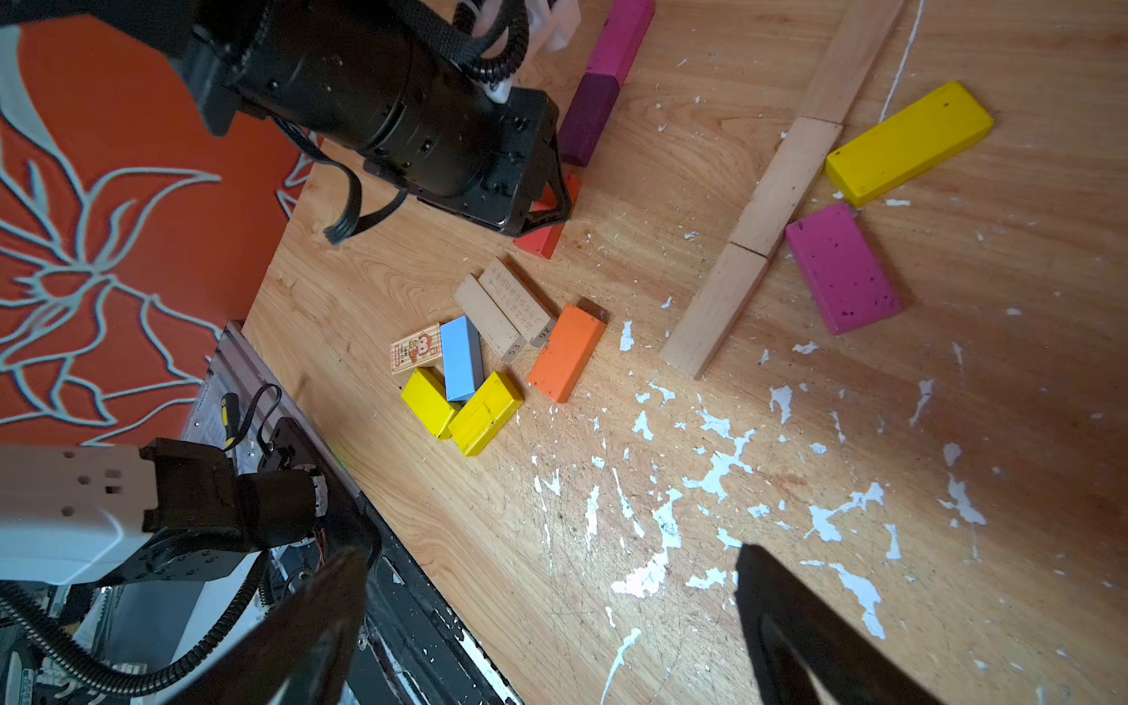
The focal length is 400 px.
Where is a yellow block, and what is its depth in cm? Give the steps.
Pixel: (946, 121)
Edges: (892, 116), (924, 171)
Size in the image = sqrt((924 - 892)**2 + (171 - 116)**2) = 64 px
True size ~ 3.1 cm
Depth = focal length * true size / size in the image = 400 * 3.1 / 64 = 19.4 cm
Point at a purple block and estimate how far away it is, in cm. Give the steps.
Pixel: (840, 268)
Edges: (816, 212), (868, 324)
Size in the image = sqrt((868 - 816)**2 + (324 - 212)**2) = 123 px
True size ~ 6.1 cm
Depth = focal length * true size / size in the image = 400 * 6.1 / 123 = 19.8 cm
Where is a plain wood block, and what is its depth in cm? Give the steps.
Pixel: (714, 309)
Edges: (694, 296), (734, 321)
Size in the image = sqrt((734 - 694)**2 + (321 - 296)**2) = 47 px
True size ~ 2.6 cm
Depth = focal length * true size / size in the image = 400 * 2.6 / 47 = 22.1 cm
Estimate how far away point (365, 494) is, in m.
0.365
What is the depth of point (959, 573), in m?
0.175
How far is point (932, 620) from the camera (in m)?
0.177
